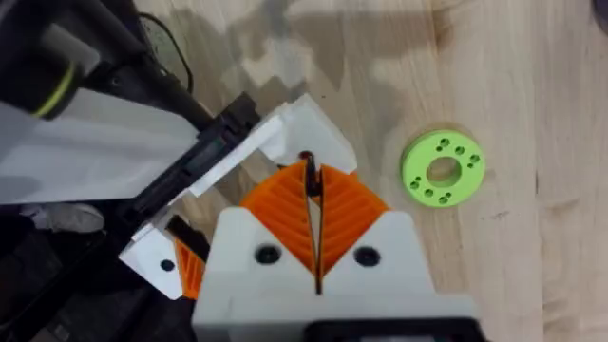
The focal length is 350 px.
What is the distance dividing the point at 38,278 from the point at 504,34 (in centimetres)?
186.8

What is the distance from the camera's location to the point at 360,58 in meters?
0.367

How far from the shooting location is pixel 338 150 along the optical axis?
21.7 centimetres

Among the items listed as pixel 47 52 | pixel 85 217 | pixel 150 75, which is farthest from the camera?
pixel 85 217

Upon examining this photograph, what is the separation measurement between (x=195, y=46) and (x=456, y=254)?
401 mm

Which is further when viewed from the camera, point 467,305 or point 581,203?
point 581,203

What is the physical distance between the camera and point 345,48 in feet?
1.195

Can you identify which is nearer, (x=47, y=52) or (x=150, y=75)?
(x=47, y=52)

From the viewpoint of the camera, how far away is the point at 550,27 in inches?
13.70

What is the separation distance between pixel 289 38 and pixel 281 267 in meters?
0.302

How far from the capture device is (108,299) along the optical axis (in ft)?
5.452

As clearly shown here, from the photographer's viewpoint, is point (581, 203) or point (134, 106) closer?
point (134, 106)

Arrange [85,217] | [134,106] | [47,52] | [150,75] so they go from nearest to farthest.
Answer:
[47,52] → [134,106] → [150,75] → [85,217]

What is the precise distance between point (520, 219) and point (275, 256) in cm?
41.0

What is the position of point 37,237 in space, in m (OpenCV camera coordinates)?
(-1.085, 0.289, 1.391)

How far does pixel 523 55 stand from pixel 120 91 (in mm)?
374

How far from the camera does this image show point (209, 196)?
43.6cm

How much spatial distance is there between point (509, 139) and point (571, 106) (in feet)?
0.225

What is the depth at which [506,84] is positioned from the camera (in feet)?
1.212

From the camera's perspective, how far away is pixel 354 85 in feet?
1.237

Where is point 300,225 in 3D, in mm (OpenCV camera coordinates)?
(-3, 23, 133)

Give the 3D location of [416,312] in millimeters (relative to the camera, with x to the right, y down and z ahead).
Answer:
(30, 40, 95)

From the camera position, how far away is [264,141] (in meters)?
0.207
